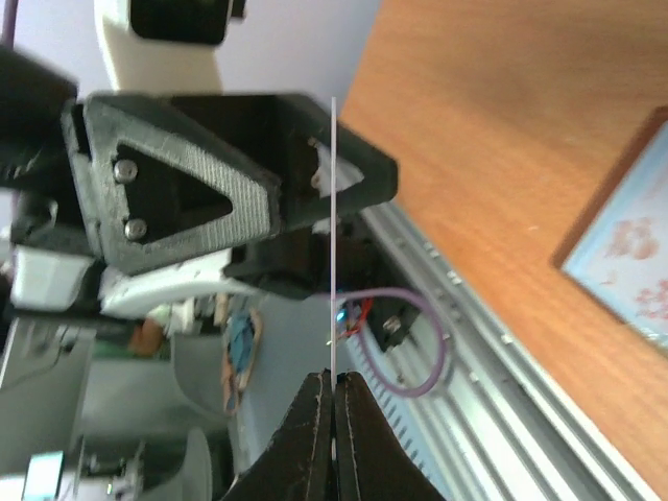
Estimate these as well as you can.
What is the depth value of the spot at (304, 194)? A rough figure will do. -> 20 centimeters
How far does the spot at (610, 217) lie from the point of view of this shot? A rough figure will do. -> 22 centimeters
Check if the spot at (459, 138) is closer to camera than the spot at (390, 229). -> yes
So how far away from us is the spot at (566, 479) in this picture? A rough figure will do. -> 24 centimeters
What's the camera depth reading for the spot at (357, 403)? A rough figure will do. -> 8 centimeters
Report the depth value at the spot at (237, 324). A rough figure will do. -> 81 centimeters
how far away is the spot at (357, 403) from the spot at (459, 138)
A rough figure will do. -> 32 centimeters
